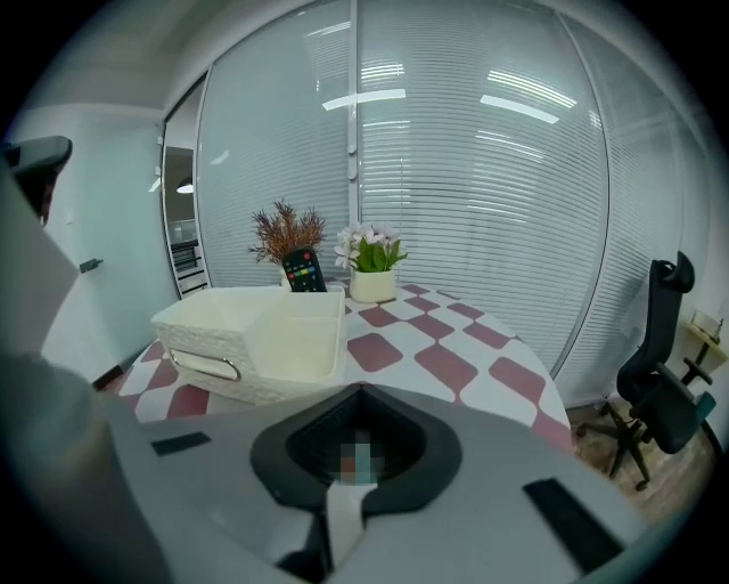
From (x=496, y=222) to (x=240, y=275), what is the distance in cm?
121.3

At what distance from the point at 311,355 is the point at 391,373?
10.5 cm

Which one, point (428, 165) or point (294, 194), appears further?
point (294, 194)

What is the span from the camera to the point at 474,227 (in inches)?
19.68

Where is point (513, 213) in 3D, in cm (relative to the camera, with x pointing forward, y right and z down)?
(44.2, 50.0, -28.1)

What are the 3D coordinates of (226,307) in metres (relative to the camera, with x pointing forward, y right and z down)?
(0.233, -0.222, 0.016)

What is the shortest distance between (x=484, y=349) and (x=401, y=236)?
1.488 feet

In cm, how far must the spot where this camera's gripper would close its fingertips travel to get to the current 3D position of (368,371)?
12.4

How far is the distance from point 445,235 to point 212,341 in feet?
2.087

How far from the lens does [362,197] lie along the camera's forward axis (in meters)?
0.564

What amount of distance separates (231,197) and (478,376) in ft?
3.793

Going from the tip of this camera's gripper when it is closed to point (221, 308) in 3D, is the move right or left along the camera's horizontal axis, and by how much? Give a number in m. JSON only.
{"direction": "left", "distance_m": 0.226}

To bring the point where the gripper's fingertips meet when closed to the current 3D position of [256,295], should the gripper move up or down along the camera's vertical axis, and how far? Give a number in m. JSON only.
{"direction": "up", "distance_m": 0.055}

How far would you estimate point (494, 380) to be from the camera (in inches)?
7.32

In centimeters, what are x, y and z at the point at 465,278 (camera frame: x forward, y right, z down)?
(56.6, 36.0, -6.5)

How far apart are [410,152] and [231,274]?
1.083 m

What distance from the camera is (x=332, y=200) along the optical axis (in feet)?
1.949

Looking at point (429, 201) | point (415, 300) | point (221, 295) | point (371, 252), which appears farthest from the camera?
point (429, 201)

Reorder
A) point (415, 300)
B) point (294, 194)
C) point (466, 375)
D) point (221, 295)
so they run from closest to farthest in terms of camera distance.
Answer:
point (466, 375) → point (221, 295) → point (415, 300) → point (294, 194)

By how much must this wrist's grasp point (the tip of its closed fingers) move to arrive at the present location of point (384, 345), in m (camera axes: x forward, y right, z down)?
(0.168, 0.039, 0.025)

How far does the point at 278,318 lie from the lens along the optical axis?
177 mm

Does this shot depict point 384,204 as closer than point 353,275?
No

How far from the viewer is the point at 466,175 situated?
0.445m

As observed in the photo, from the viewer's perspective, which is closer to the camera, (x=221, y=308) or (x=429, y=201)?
(x=221, y=308)

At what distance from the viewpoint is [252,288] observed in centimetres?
22.4

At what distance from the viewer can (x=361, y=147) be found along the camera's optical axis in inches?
19.45

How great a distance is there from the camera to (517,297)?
0.529 meters
